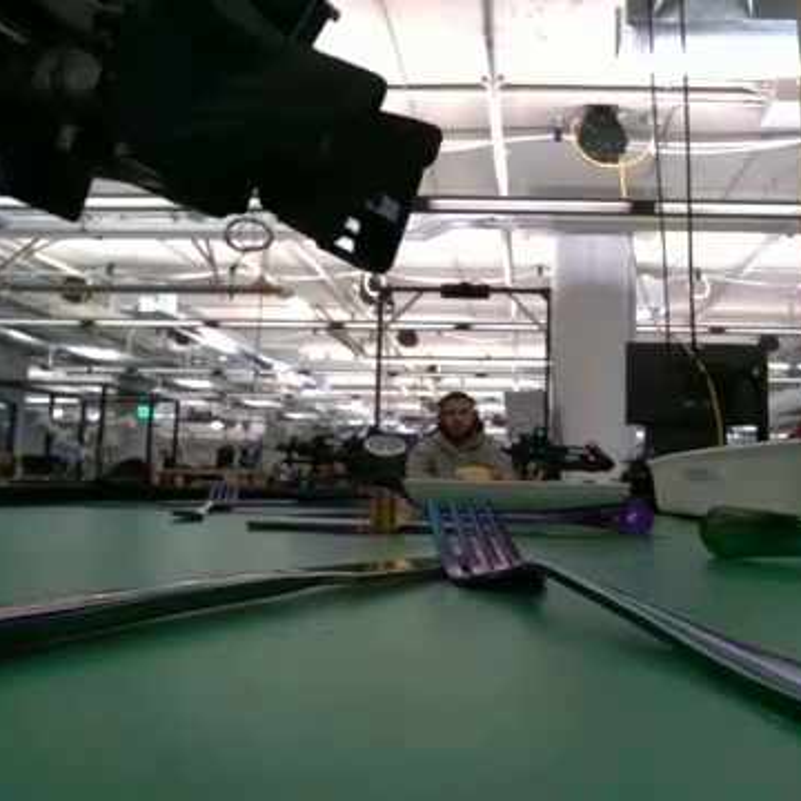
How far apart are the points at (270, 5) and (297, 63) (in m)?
0.089
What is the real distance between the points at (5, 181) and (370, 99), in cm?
20.6
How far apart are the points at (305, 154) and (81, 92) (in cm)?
8.3
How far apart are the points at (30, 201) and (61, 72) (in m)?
0.074
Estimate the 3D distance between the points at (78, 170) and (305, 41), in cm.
10.8
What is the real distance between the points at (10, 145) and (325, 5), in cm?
14.7
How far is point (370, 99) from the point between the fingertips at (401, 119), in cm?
1.4
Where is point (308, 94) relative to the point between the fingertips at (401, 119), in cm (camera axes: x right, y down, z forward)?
-2.5, -0.4, -0.8
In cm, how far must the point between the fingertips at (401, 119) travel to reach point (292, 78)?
3.2
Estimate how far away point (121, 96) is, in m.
0.208
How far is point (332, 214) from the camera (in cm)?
26.2
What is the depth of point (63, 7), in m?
0.204
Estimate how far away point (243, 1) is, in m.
0.265
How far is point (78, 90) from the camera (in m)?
0.260
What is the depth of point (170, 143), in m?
0.215
